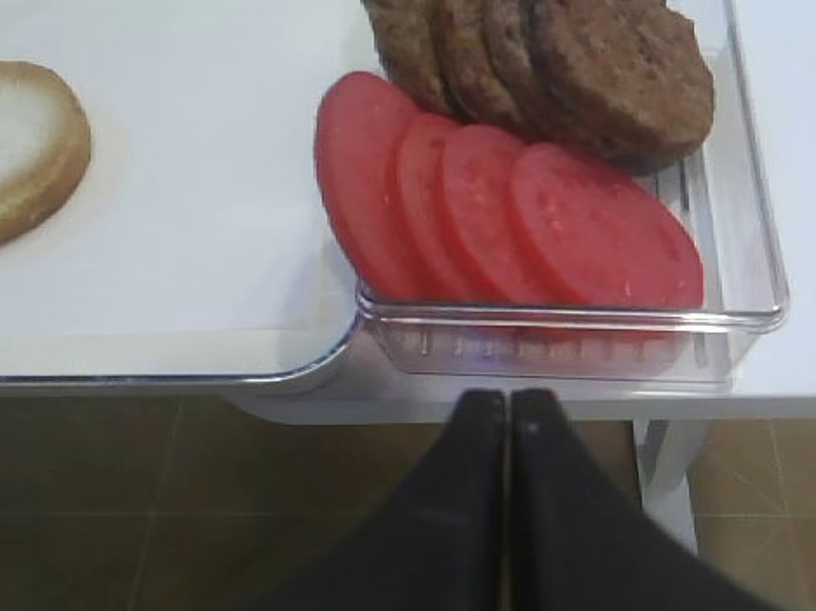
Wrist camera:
How far are the tips of the gripper jaws from the slice at pixel (21,138)? Tell me briefly. Answer: Around 11.7 inches to the slice at pixel (21,138).
